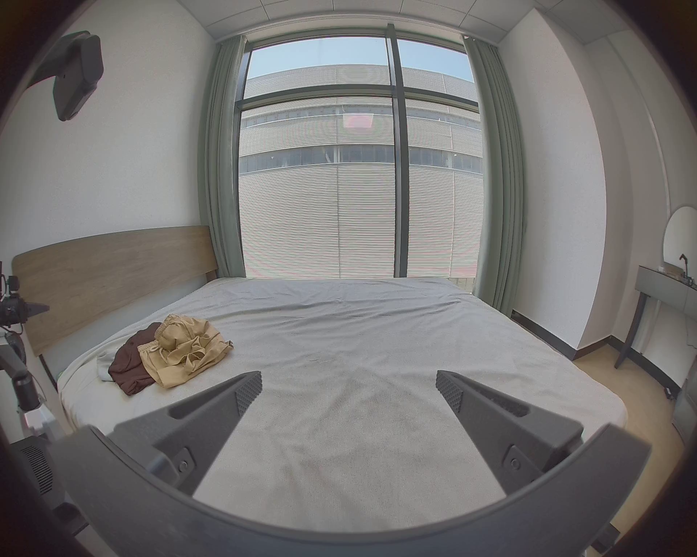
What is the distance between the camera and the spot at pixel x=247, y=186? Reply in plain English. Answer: Roughly 1.46 metres from the viewpoint.
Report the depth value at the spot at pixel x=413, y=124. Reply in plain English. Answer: The camera is 1.23 metres from the spot at pixel x=413, y=124.
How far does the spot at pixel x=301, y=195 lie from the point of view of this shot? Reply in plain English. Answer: About 1.48 metres from the camera.
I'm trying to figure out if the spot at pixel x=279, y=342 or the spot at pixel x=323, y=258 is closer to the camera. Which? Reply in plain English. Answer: Should be the spot at pixel x=279, y=342.
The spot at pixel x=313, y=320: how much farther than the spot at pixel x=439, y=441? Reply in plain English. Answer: Estimated 0.52 metres.
